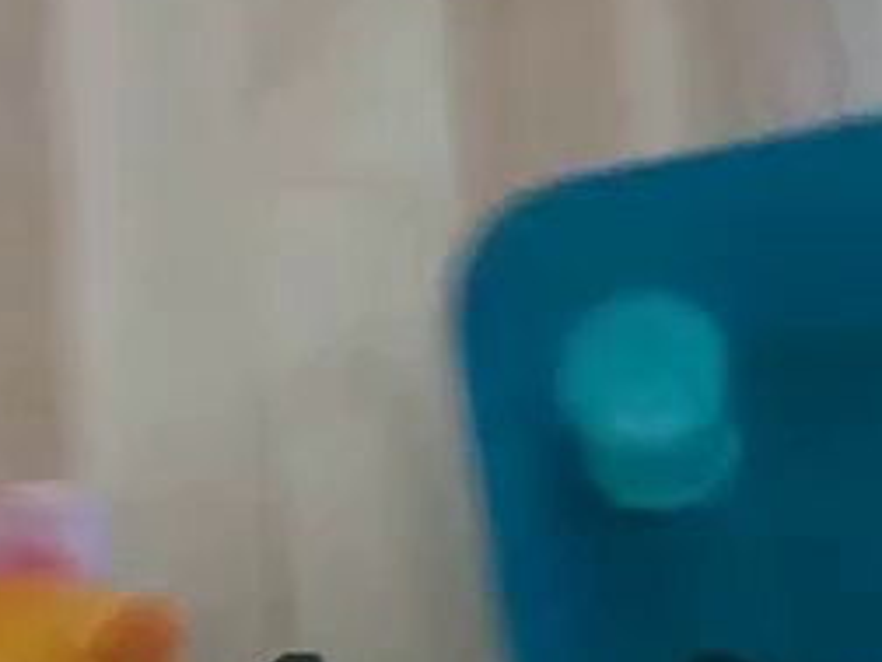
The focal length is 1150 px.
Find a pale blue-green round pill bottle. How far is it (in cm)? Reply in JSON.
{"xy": [645, 341], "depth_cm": 15.9}
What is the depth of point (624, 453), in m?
0.158
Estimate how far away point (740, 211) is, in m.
0.161
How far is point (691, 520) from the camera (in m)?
0.215
